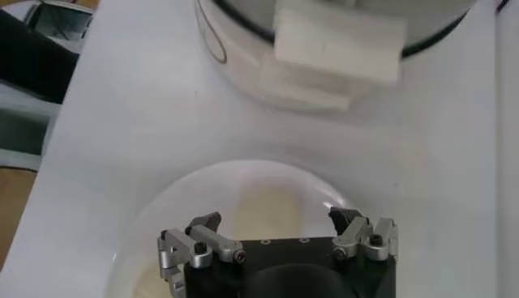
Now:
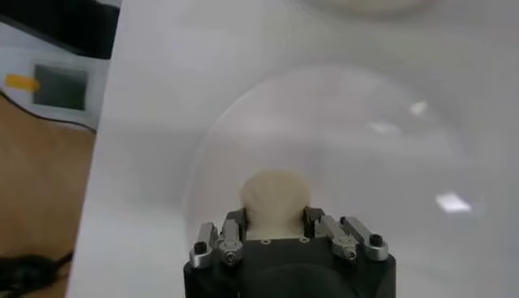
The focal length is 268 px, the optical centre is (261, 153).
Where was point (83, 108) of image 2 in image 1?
[38, 152]
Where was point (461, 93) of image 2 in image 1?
[381, 178]
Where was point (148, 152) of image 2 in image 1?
[78, 227]
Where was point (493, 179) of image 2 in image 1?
[410, 259]
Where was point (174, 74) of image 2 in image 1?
[114, 150]
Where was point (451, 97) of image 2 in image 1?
[373, 181]
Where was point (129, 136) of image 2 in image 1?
[59, 210]
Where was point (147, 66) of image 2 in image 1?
[87, 142]
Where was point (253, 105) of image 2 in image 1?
[187, 184]
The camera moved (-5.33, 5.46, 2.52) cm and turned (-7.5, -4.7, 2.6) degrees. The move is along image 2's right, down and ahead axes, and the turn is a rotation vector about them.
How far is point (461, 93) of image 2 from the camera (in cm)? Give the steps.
In image 1: (381, 178)
Lens distortion: small
Without the rotation = (381, 178) rotated by (7.5, 4.7, -2.6) degrees = (408, 137)
Parallax in x = 408 - 461 = -53 px
Pixels from centre = 408 - 261 = 147 px
Depth = (focal length * move right - pixels from centre * move ahead) / parallax = (268 * (-5.33) - 147 * 2.52) / (-53) = (-1428.44 - 370.44) / (-53) = -1798.88 / (-53) = 33.9 cm
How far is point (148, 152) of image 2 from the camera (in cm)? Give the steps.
In image 1: (78, 227)
Lens distortion: small
Without the rotation = (78, 227) rotated by (7.5, 4.7, -2.6) degrees = (115, 195)
Parallax in y = 195 - 152 = 43 px
Pixels from centre = 195 - 153 = 42 px
Depth = (focal length * move down - pixels from centre * move ahead) / parallax = (268 * 5.46 - 42 * 2.52) / 43 = (1463.28 - 105.84) / 43 = 1357.44 / 43 = 31.6 cm
